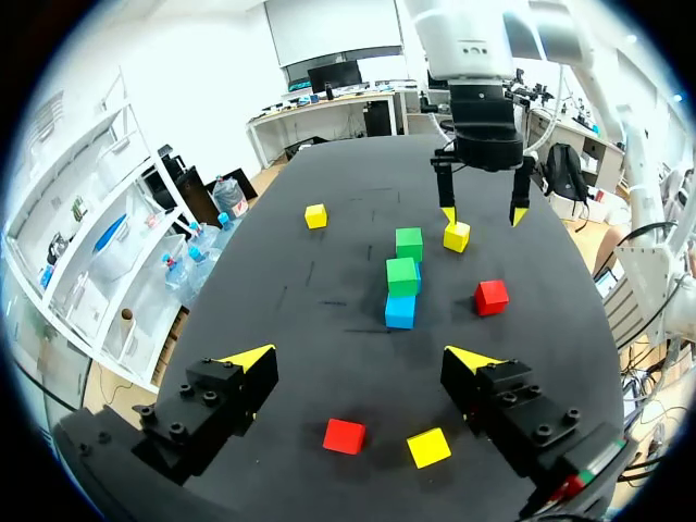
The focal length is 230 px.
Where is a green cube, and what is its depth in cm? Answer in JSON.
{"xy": [402, 277], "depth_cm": 22.4}
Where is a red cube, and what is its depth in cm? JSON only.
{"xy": [344, 437], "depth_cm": 15.6}
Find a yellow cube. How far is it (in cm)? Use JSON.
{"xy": [429, 446], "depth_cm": 14.0}
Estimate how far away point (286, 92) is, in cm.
276.5
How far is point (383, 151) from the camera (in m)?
0.593
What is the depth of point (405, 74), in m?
2.219
